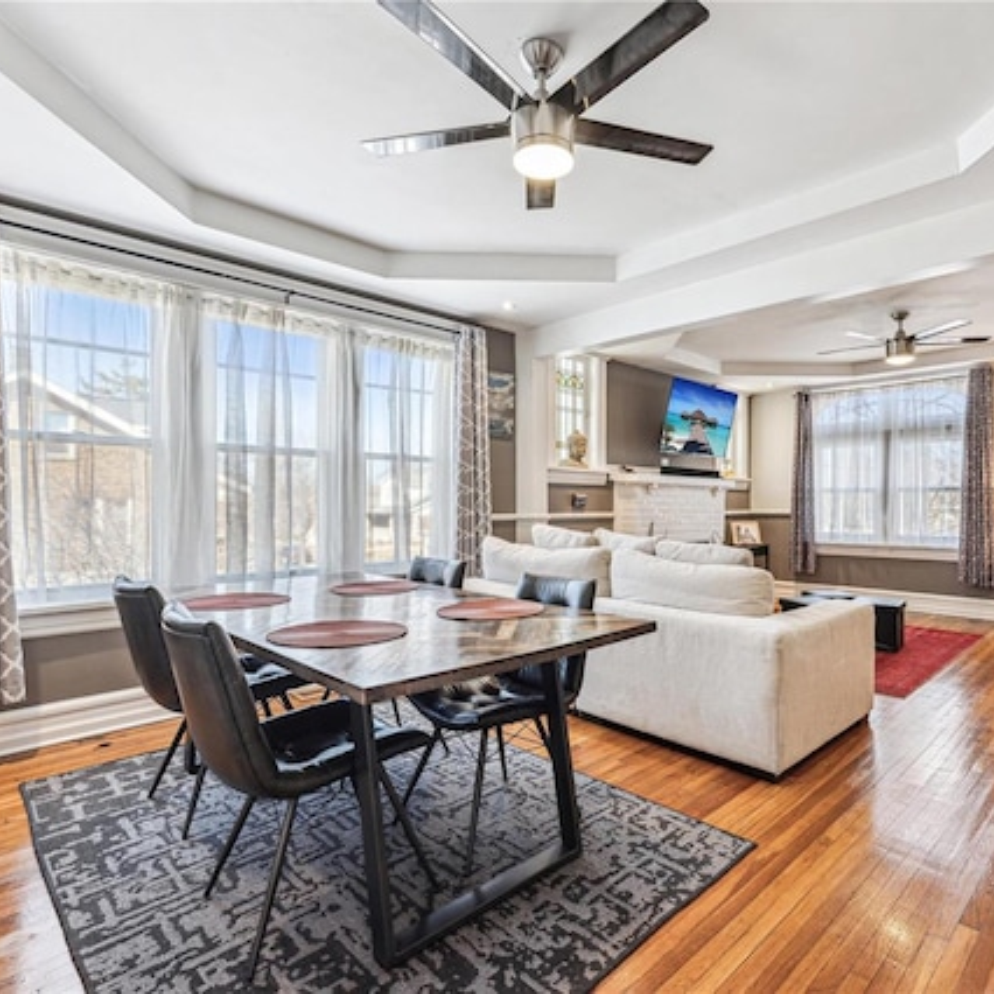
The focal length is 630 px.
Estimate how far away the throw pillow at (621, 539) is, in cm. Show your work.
Edges: (593, 535), (655, 546)
Physical size ≈ 38.1 cm
Size in pixels = √((655 − 593)² + (546 − 535)²) = 63 px
Distance = focal length × physical size / size in pixels = 630 × 38.1 / 63 = 381.0 cm
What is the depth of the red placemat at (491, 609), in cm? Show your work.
Edges: (437, 612), (543, 605)
Physical size ≈ 38.3 cm
Size in pixels = √((543 − 437)² + (612 − 605)²) = 106 px
Distance = focal length × physical size / size in pixels = 630 × 38.3 / 106 = 227.6 cm
